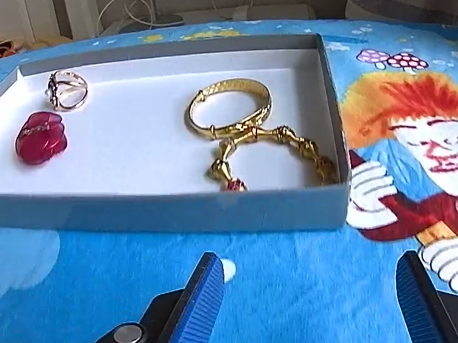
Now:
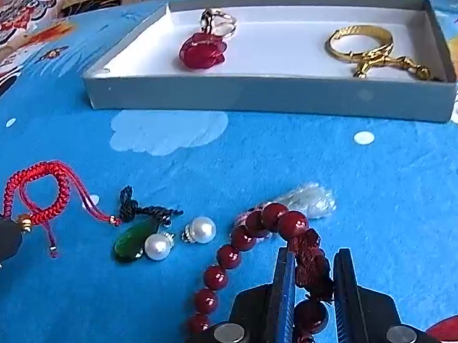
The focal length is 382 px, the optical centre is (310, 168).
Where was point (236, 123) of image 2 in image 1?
[67, 252]
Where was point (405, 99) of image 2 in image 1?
[278, 205]
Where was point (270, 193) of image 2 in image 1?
out of view
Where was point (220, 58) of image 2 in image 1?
[60, 147]
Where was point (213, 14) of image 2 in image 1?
[59, 81]
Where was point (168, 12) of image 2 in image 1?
[19, 77]
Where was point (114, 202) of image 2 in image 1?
out of view
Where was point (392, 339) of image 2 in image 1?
on the gripper
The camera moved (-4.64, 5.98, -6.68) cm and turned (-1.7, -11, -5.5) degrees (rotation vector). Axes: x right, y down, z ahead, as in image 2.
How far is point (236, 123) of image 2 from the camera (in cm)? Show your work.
Same point in image 1: (67, 252)
Lens distortion: too large to triangulate
Estimated depth ≈ 26.1 cm
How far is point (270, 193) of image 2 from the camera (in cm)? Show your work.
Same point in image 1: out of view, so can't triangulate
Estimated depth ≈ 21.4 cm
